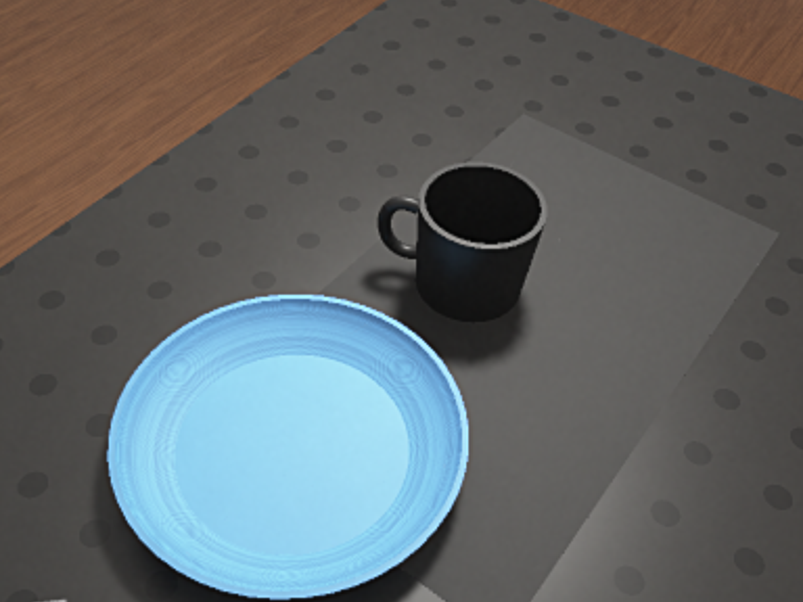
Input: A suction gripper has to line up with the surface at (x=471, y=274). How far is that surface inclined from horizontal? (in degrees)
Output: 87 degrees.
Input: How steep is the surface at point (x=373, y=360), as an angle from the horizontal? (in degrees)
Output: 30 degrees.
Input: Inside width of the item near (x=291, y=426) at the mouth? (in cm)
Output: 20.8cm.
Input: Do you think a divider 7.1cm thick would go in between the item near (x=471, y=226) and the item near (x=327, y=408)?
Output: No.
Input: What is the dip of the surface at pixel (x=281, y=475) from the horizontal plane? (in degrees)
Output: 0 degrees.
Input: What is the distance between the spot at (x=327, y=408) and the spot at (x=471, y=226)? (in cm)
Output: 18.8cm.
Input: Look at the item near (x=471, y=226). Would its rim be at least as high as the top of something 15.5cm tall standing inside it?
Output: No.
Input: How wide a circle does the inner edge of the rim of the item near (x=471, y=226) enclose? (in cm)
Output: 7.9cm.
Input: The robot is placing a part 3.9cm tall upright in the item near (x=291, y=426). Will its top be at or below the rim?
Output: No.
